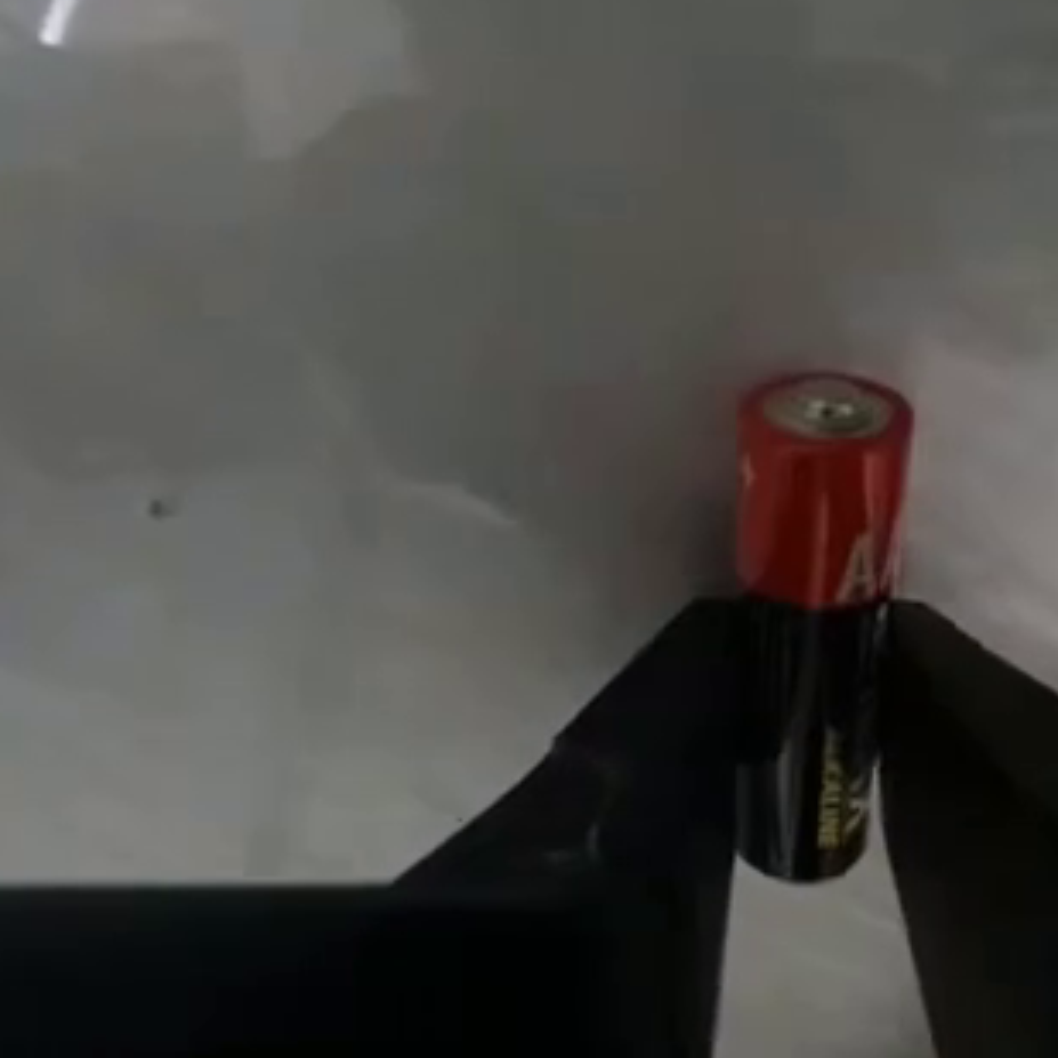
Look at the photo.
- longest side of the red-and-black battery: 4.6 cm
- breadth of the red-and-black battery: 1.2 cm
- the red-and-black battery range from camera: 9.0 cm
